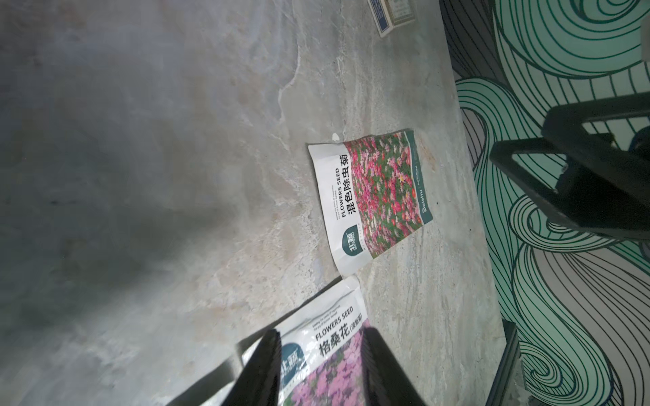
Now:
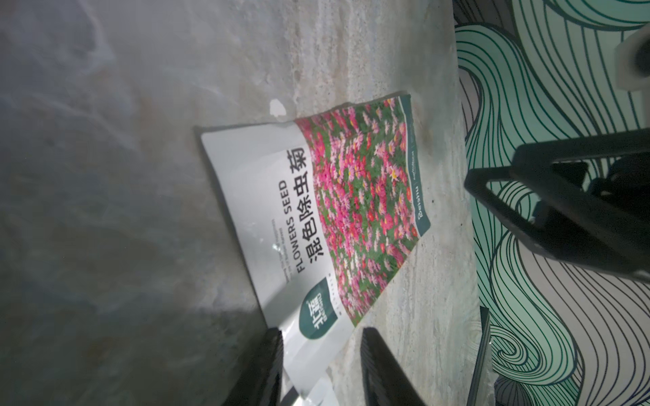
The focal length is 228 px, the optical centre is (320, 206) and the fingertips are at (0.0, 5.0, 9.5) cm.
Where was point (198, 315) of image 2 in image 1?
[302, 219]
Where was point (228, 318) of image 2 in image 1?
[312, 225]
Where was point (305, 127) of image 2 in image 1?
[348, 145]
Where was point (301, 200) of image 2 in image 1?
[345, 180]
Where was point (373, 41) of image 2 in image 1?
[387, 100]
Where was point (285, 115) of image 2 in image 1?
[339, 140]
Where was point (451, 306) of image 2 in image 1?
[461, 293]
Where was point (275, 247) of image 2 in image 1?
[332, 199]
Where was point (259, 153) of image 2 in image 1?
[327, 154]
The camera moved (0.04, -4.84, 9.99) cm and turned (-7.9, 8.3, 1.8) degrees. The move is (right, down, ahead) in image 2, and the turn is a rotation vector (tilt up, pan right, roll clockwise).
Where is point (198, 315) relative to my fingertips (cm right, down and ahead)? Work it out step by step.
Same point in image 1: (302, 219)
Lens distortion: small
With the camera's turn undone = (302, 219) rotated by (7.9, -8.3, -1.8) degrees = (268, 189)
Parallax in y = 189 - 315 = -126 px
Pixels from centre = 189 - 206 = -17 px
Depth = (focal length × move down - pixels from centre × move ahead) / parallax = (228 × (-4.84) - (-17) × 9.99) / (-126) = (-1103.52 - (-169.83)) / (-126) = -933.69 / (-126) = 7.4 cm
Right of the camera ≈ -4.0 cm
Down from the camera ≈ 3.3 cm
Offset = (right, down, depth) - fingertips = (-4.0, 3.3, 7.4) - (0.0, 5.0, 9.5) = (-4.0, -1.7, -2.1) cm
Between the fingers? no
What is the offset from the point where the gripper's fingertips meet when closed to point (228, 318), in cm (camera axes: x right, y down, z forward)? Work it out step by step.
Same point in image 1: (312, 225)
Lens distortion: small
With the camera's turn undone = (312, 225) rotated by (7.9, -8.3, -1.8) degrees = (279, 194)
Parallax in y = 194 - 318 = -124 px
Pixels from centre = 194 - 206 = -12 px
Depth = (focal length × move down - pixels from centre × move ahead) / parallax = (228 × (-4.84) - (-12) × 9.99) / (-124) = (-1103.52 - (-119.88)) / (-124) = -983.64 / (-124) = 7.9 cm
Right of the camera ≈ -3.2 cm
Down from the camera ≈ 3.6 cm
Offset = (right, down, depth) - fingertips = (-3.2, 3.6, 7.9) - (0.0, 5.0, 9.5) = (-3.2, -1.4, -1.6) cm
Between the fingers? no
